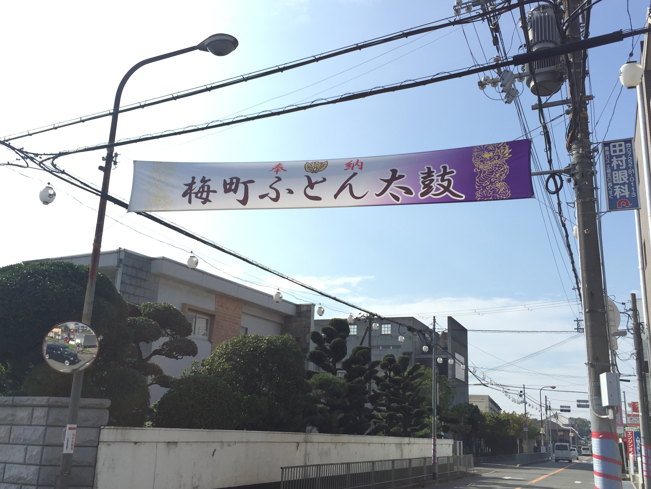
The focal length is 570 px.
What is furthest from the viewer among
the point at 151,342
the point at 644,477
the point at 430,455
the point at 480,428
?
the point at 480,428

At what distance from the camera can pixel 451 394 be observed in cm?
4615

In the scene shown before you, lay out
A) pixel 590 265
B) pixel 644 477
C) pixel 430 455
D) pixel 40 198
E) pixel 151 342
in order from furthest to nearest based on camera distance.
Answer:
1. pixel 430 455
2. pixel 644 477
3. pixel 151 342
4. pixel 40 198
5. pixel 590 265

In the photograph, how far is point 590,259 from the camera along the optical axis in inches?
351

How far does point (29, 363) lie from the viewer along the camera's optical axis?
11765 millimetres

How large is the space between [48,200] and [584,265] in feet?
33.1

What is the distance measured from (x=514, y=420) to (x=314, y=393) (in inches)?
2206

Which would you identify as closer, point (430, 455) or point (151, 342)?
point (151, 342)

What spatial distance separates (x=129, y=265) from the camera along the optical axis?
2095 centimetres

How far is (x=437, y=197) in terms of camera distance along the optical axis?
9785 mm

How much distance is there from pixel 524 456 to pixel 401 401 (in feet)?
98.4

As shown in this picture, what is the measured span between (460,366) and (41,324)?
5693 cm

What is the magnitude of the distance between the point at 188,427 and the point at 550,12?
1179 centimetres

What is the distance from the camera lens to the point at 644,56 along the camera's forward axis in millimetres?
15477

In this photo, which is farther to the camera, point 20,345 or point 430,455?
point 430,455

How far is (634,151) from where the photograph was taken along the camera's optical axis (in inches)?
538

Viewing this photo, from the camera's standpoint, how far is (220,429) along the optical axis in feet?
47.8

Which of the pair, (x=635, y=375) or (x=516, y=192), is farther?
(x=635, y=375)

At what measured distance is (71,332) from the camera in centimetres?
1007

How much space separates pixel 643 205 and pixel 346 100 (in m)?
14.8

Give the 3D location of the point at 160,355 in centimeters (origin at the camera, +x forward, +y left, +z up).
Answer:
(2047, 591, -399)

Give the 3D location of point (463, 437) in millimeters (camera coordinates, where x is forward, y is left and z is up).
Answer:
(49560, -12174, -17078)

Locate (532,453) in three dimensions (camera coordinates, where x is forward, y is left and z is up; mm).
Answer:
(63586, -23544, -23784)
